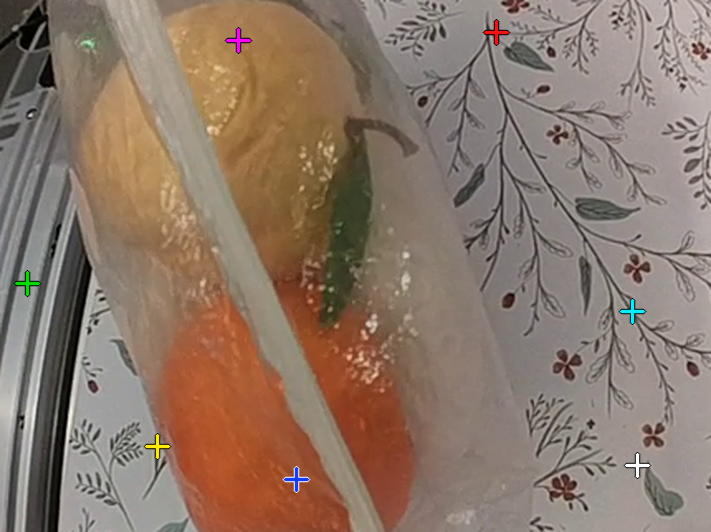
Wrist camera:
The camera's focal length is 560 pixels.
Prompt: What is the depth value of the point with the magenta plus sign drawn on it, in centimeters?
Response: 12.7 centimeters

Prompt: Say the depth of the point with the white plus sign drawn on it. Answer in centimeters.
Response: 22.5 centimeters

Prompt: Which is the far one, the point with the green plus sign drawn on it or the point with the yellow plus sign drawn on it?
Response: The point with the green plus sign drawn on it

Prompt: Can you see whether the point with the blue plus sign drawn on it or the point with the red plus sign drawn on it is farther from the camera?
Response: The point with the red plus sign drawn on it

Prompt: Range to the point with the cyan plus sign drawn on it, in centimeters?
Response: 25.1 centimeters

